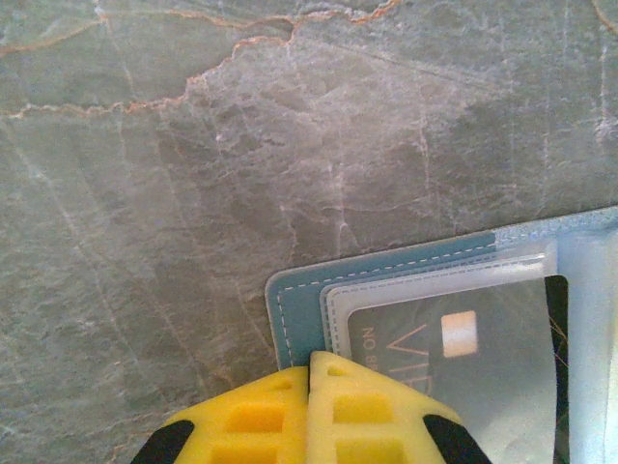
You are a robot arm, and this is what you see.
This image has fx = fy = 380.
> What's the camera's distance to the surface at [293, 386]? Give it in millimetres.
76 millimetres.
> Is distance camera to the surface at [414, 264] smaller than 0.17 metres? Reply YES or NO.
YES
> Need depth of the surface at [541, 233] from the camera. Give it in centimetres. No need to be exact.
10 centimetres.
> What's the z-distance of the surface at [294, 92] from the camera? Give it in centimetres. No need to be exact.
Around 8 centimetres.
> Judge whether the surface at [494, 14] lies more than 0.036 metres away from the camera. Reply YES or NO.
YES
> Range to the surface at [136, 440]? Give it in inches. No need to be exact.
Close to 4 inches.
